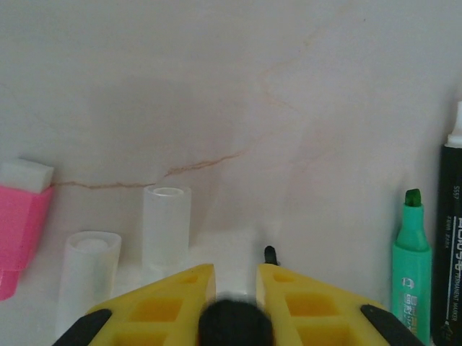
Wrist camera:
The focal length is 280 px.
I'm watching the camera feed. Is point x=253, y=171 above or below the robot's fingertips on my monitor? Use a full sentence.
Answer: Point x=253, y=171 appears above the robot's fingertips in the 2D image.
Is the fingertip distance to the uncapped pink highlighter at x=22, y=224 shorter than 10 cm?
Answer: Yes
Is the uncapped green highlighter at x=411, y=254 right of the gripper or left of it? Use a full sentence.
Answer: Measured against the claw, the uncapped green highlighter at x=411, y=254 lies right.
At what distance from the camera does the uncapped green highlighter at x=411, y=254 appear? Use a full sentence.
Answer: Seen from the camera, the uncapped green highlighter at x=411, y=254 lies at a depth of 12.3 cm.
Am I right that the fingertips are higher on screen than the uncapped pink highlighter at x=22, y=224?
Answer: No.
